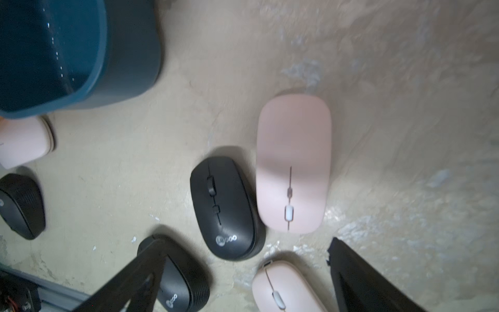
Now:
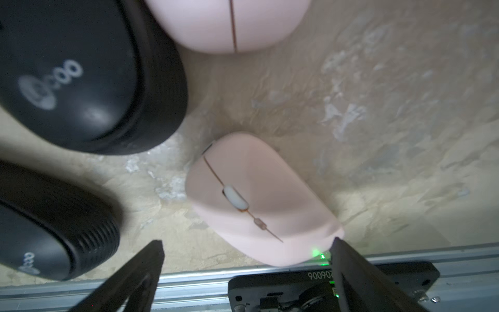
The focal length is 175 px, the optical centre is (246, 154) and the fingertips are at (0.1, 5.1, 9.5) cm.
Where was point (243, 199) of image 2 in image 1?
[283, 302]
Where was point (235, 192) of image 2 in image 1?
[279, 296]
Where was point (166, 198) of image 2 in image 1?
[237, 282]
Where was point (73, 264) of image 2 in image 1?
[188, 307]
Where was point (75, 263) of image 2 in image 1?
[189, 307]
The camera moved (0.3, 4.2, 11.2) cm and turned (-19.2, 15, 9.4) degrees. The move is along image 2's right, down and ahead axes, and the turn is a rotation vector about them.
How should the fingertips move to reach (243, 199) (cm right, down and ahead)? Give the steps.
In image 1: (283, 302)
Lens distortion: small, but non-square pixels can throw off triangulation
Depth by eye ≈ 8.7 cm
Right of the camera ≈ -0.1 cm
Down from the camera ≈ 2.0 cm
From the fingertips = (right, down, depth) - fingertips = (-0.1, 2.0, 8.7) - (0.1, 5.1, 9.5) = (-0.2, -3.1, -0.8) cm
Between the fingers? no
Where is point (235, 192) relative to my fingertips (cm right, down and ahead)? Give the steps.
In image 1: (279, 296)
Lens distortion: small, but non-square pixels can throw off triangulation
Depth by eye ≈ 8.6 cm
Right of the camera ≈ -0.5 cm
Down from the camera ≈ 1.7 cm
From the fingertips = (right, down, depth) - fingertips = (-0.5, 1.7, 8.6) - (0.1, 5.1, 9.5) = (-0.6, -3.4, -0.9) cm
Between the fingers? no
